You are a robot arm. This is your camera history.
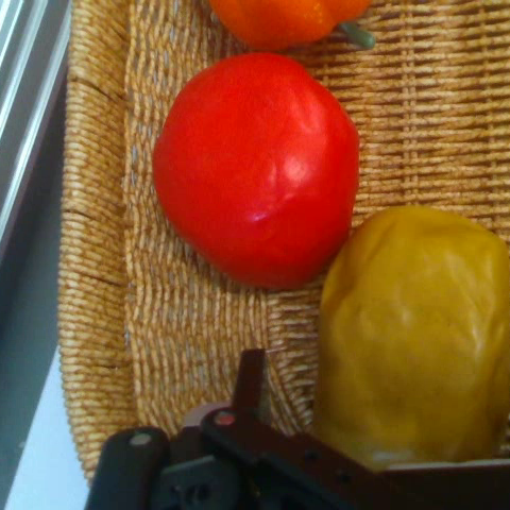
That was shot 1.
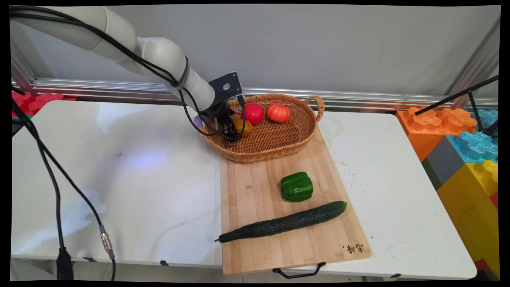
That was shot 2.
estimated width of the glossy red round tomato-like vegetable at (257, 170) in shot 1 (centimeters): 7.4
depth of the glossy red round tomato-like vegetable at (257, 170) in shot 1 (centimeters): 19.8
